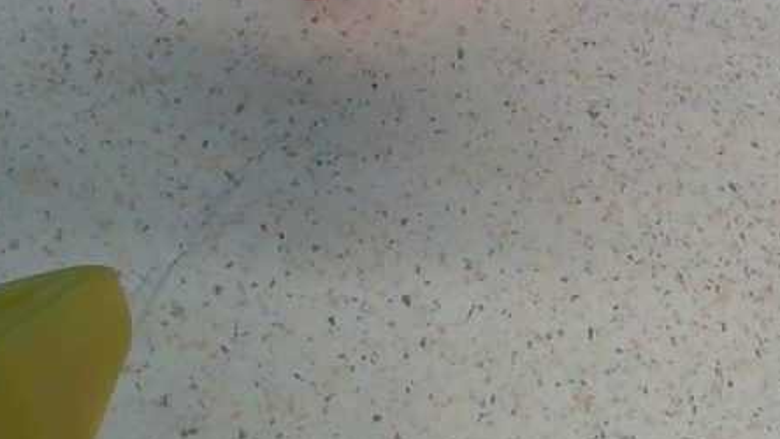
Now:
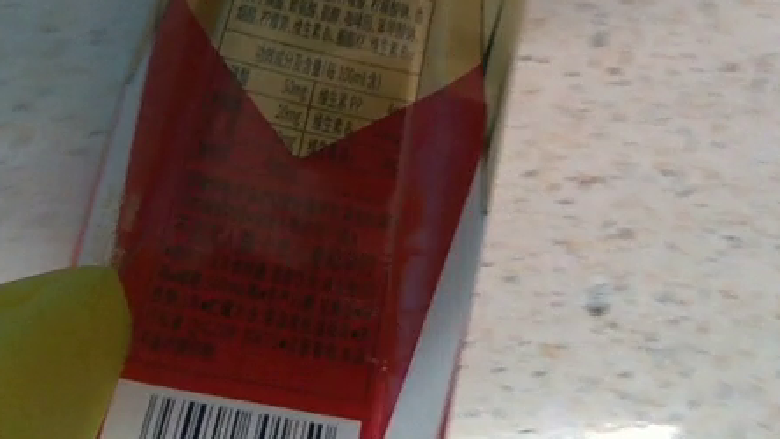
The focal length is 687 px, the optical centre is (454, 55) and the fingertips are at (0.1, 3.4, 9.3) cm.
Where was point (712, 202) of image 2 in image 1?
[667, 73]
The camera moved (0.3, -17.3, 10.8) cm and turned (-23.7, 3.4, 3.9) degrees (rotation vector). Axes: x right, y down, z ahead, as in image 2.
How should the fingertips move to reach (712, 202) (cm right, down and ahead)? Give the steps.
Same point in image 1: (667, 73)
Lens distortion: small
Without the rotation = (667, 73) rotated by (23.7, -3.4, -3.9) degrees = (629, -238)
Disparity in y = -238 - 202 = -440 px
Pixels from centre = -238 - 55 = -293 px
Depth = (focal length * move down - pixels from centre * move ahead) / disparity = (687 * (-17.3) - (-293) * 10.8) / (-440) = (-11885.1 - (-3164.4)) / (-440) = -8720.7 / (-440) = 19.8 cm
Right of the camera = (x - centre x) * depth / focal length = (712 - 454) * 19.8 / 687 = 7.4 cm
Down from the camera = (y - centre y) * depth / focal length = (202 - 55) * 19.8 / 687 = 4.2 cm
Offset = (right, down, depth) - fingertips = (7.4, 4.2, 19.8) - (0.1, 3.4, 9.3) = (7.3, 0.8, 10.5) cm
If I closed now, would that point be between the fingertips? no
